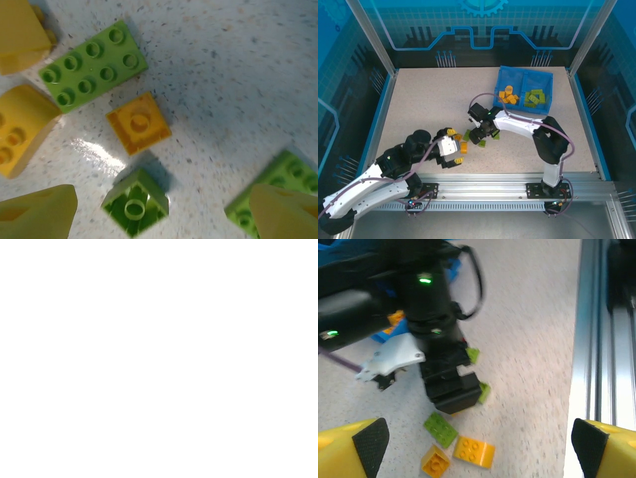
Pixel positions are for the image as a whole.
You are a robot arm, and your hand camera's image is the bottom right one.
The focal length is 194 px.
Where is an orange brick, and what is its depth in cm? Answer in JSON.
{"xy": [474, 451], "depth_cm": 28.4}
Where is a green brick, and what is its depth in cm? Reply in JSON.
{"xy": [440, 429], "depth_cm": 32.9}
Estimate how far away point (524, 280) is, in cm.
46.8
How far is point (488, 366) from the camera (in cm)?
37.5
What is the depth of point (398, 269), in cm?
15.3
